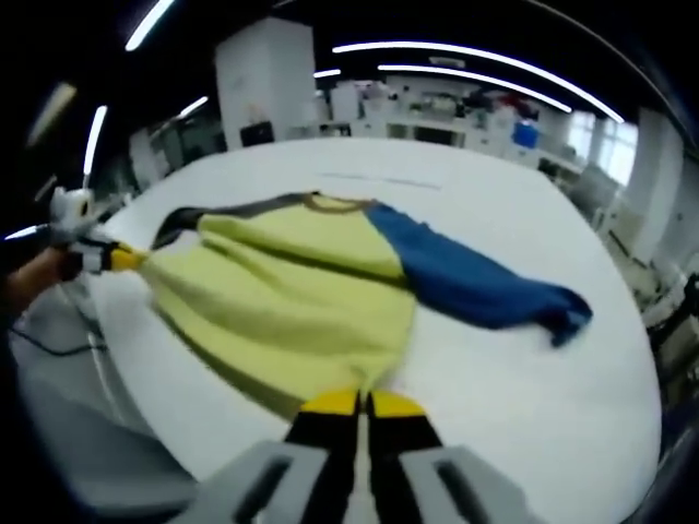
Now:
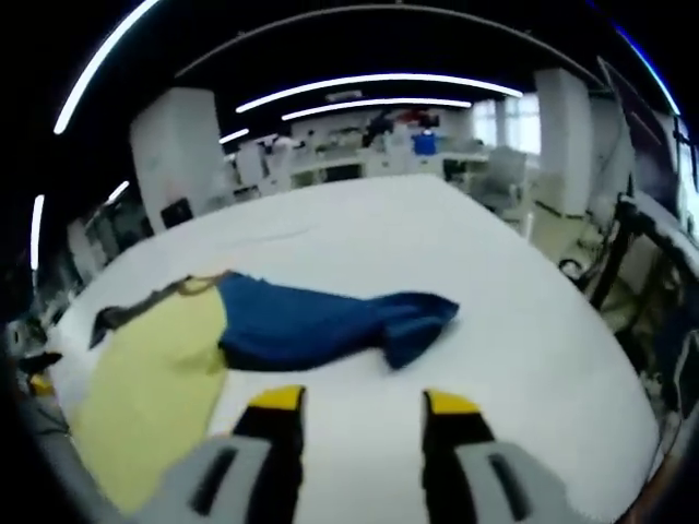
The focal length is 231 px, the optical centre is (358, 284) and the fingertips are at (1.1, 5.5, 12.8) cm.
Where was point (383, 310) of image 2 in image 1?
[550, 296]
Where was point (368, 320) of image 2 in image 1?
[540, 300]
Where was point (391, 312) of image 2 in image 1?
[556, 301]
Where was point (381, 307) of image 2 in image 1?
[547, 292]
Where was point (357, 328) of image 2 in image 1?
[533, 304]
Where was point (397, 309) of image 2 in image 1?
[559, 299]
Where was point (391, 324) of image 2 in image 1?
[569, 313]
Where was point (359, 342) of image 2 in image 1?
[534, 317]
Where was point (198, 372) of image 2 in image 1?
[375, 291]
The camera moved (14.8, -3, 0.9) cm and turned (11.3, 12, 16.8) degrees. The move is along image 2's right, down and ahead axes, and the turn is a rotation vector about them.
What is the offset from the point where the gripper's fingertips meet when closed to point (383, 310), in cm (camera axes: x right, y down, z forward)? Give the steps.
Same point in image 1: (550, 296)
Lens distortion: too large to triangulate
Estimated depth: about 21.5 cm
Right of the camera = (x - centre x) * depth / focal length = (383 - 358) * 21.5 / 231 = 2.3 cm
Down from the camera = (y - centre y) * depth / focal length = (310 - 284) * 21.5 / 231 = 2.4 cm
Offset = (right, down, depth) - fingertips = (2.3, 2.4, 21.5) - (1.1, 5.5, 12.8) = (1.2, -3.1, 8.7) cm
If I closed now, would that point be between the fingertips? no
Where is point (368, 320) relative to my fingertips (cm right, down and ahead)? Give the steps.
Same point in image 1: (540, 300)
Lens distortion: too large to triangulate
Estimated depth: about 20.9 cm
Right of the camera = (x - centre x) * depth / focal length = (368 - 358) * 20.9 / 231 = 0.9 cm
Down from the camera = (y - centre y) * depth / focal length = (320 - 284) * 20.9 / 231 = 3.3 cm
Offset = (right, down, depth) - fingertips = (0.9, 3.3, 20.9) - (1.1, 5.5, 12.8) = (-0.2, -2.2, 8.1) cm
If I closed now, would that point be between the fingertips? no
